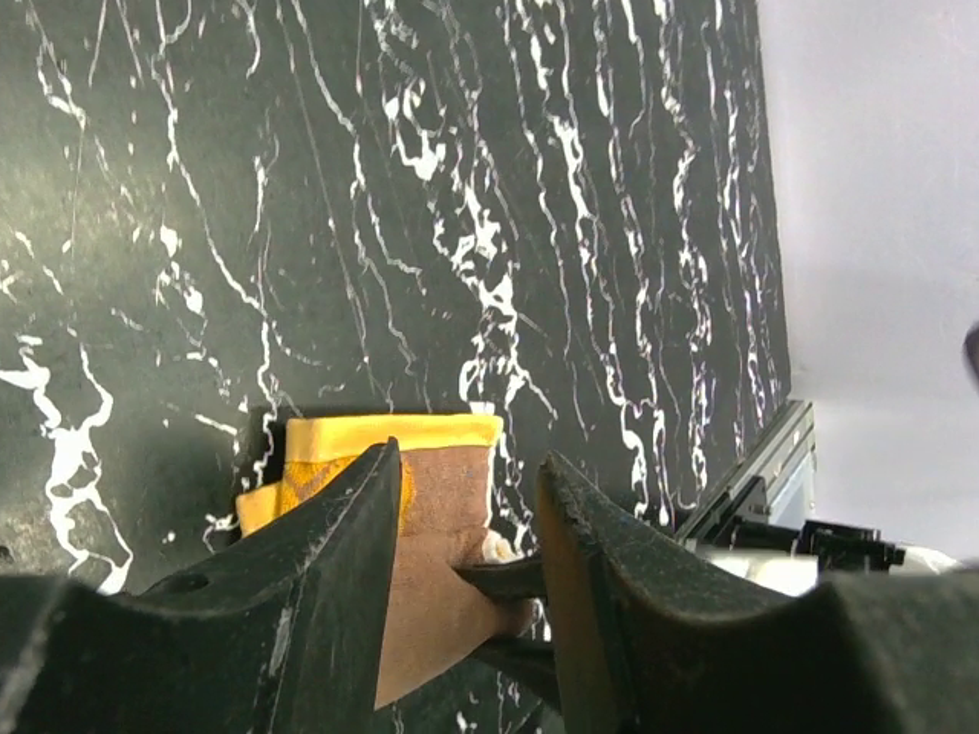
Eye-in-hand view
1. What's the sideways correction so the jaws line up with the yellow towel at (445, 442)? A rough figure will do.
Left by 1 centimeter.
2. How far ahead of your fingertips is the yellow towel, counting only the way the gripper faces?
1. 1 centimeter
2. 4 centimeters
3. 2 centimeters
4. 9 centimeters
4
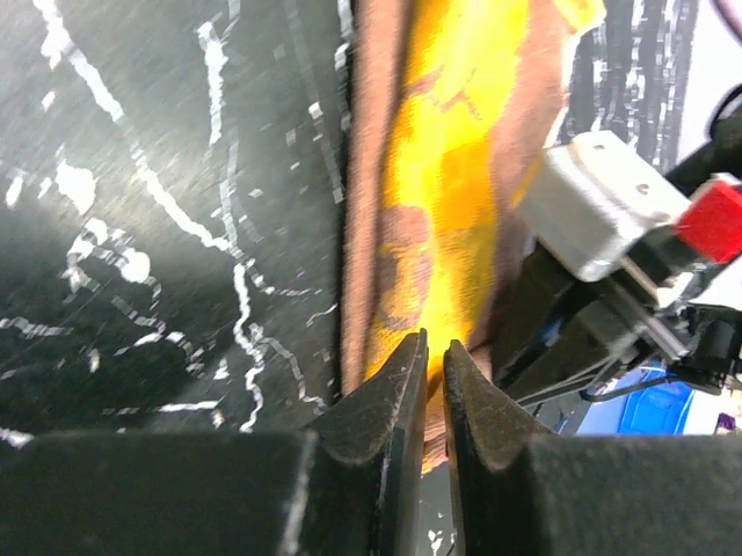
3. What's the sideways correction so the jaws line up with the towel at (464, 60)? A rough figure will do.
Right by 1 centimeter.
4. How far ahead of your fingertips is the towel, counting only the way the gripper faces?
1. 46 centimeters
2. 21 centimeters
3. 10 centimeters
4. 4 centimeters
3
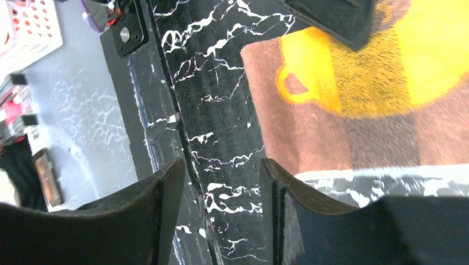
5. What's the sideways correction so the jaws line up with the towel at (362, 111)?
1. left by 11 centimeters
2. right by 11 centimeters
2
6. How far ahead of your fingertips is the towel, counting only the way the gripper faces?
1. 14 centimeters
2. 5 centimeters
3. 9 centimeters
2
